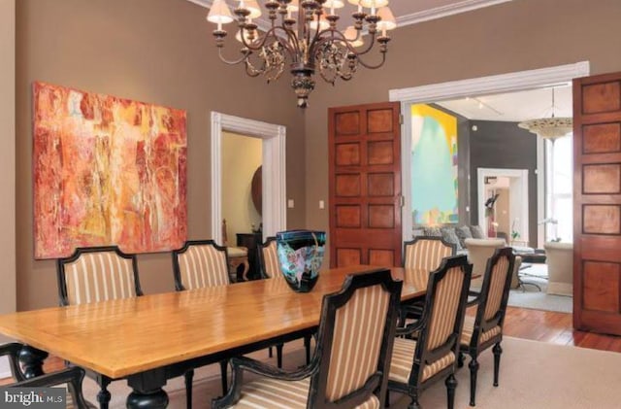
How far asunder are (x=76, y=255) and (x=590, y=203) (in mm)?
4238

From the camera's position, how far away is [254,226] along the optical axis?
25.4 feet

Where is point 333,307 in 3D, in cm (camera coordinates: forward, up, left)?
(156, -33, -7)

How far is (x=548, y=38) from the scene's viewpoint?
4676 mm

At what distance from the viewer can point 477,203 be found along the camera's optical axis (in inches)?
434

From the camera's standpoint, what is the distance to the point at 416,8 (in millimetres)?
5215

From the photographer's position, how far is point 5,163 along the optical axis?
3.31m

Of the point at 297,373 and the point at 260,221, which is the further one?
the point at 260,221

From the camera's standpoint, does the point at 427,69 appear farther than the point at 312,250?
Yes

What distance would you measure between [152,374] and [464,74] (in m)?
4.62

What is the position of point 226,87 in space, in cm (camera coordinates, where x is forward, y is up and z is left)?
(527, 127, 91)

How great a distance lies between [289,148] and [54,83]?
9.75 ft

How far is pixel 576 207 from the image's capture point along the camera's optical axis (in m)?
4.50

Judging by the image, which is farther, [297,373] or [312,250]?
[312,250]

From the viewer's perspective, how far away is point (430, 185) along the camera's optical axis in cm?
895

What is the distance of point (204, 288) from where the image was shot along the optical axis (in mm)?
2895

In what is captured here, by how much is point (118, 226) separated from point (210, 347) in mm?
2847

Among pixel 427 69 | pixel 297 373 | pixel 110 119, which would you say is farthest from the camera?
pixel 427 69

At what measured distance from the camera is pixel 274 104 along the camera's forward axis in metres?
5.94

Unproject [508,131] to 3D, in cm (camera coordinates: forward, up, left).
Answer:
(1141, 172, -468)

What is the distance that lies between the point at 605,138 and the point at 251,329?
3.94 m

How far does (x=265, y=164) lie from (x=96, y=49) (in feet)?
8.11

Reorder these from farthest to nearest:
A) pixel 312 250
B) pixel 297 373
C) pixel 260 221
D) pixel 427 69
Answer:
pixel 260 221
pixel 427 69
pixel 312 250
pixel 297 373
